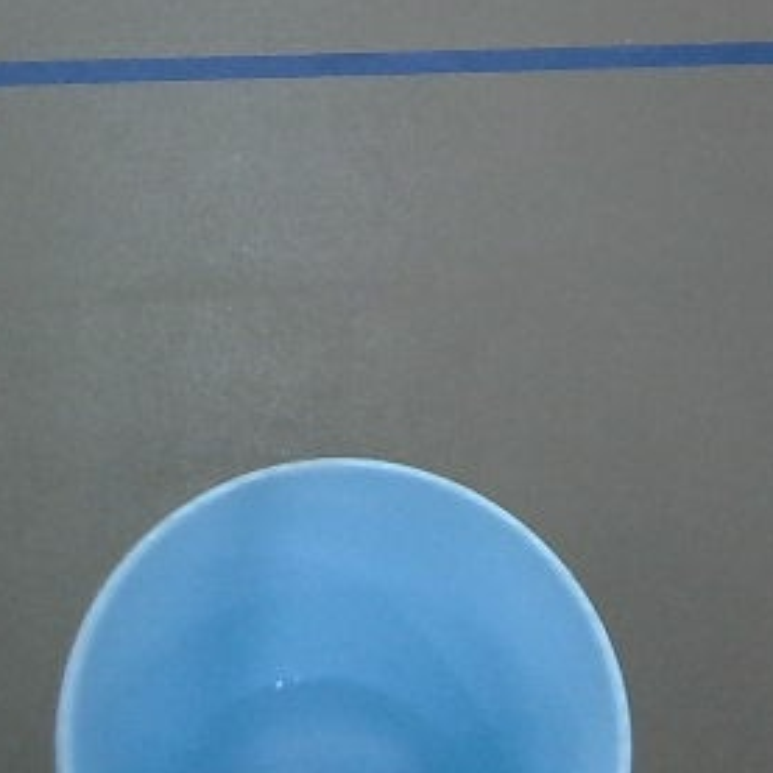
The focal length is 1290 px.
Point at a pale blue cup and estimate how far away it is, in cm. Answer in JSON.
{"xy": [344, 693], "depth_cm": 23.8}
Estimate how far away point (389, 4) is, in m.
0.40
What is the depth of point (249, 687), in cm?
23.5
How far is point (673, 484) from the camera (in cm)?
29.0
